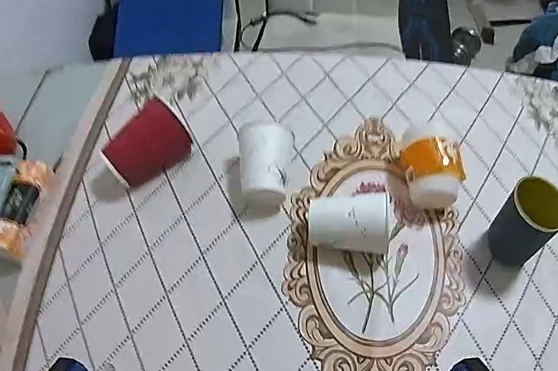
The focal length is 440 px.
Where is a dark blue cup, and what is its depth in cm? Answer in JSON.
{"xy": [525, 219], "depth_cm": 40.4}
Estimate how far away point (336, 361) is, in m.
0.456
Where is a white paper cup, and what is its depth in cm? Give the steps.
Position in the image: (347, 221)
Endpoints: (352, 195), (354, 251)
Apparent size = √((354 - 352)² + (251 - 195)²) = 56 px
Actual size ≈ 6.3 cm
Distance = focal length × actual size / apparent size = 440 × 6.3 / 56 = 49.5 cm
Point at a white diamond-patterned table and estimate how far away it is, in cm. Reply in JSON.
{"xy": [191, 319], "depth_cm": 48.9}
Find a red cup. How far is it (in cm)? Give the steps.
Position in the image: (147, 150)
Endpoints: (127, 121), (168, 170)
Apparent size = √((168 - 127)² + (170 - 121)²) = 64 px
Actual size ≈ 8.6 cm
Distance = focal length × actual size / apparent size = 440 × 8.6 / 64 = 59.1 cm
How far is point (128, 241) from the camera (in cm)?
54.3
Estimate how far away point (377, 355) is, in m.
0.454
